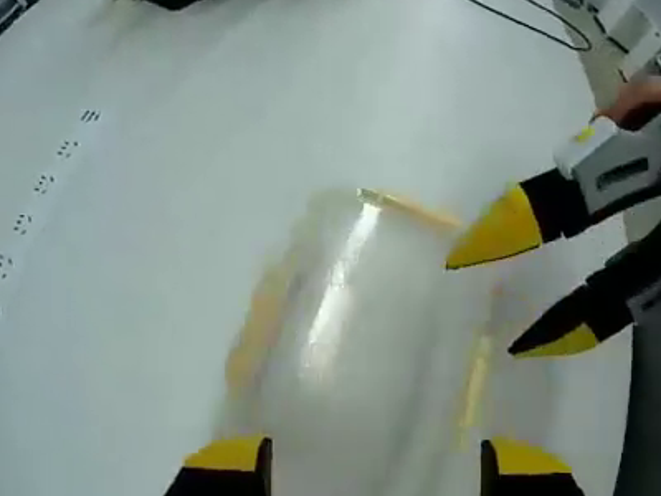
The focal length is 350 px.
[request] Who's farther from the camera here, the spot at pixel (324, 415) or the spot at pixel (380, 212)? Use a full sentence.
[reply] Out of the spot at pixel (324, 415) and the spot at pixel (380, 212), the one further from the camera is the spot at pixel (380, 212).
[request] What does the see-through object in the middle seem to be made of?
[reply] Clear plastic
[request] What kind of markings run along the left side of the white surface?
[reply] Small groups of black marks
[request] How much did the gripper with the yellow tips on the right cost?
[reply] Can't tell from the photo
